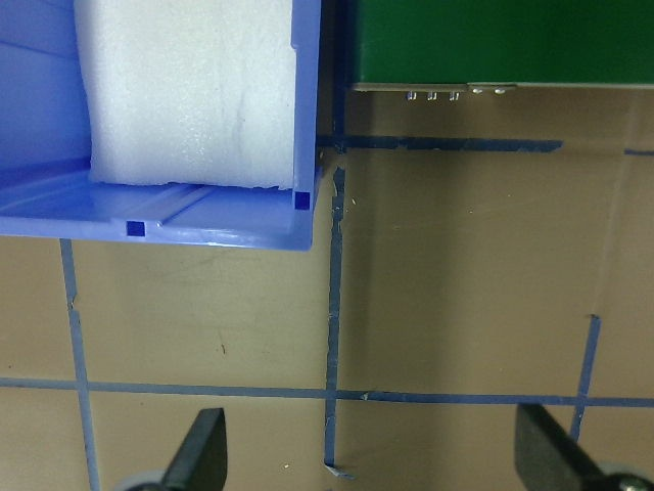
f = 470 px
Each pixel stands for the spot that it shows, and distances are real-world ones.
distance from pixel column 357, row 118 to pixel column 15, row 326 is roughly 37.0 cm
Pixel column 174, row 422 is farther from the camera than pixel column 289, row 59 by 11.4 cm.
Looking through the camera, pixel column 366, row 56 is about 30.7 cm away.
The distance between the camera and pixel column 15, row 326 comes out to 44.3 cm.
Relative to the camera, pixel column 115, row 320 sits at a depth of 43.9 cm.
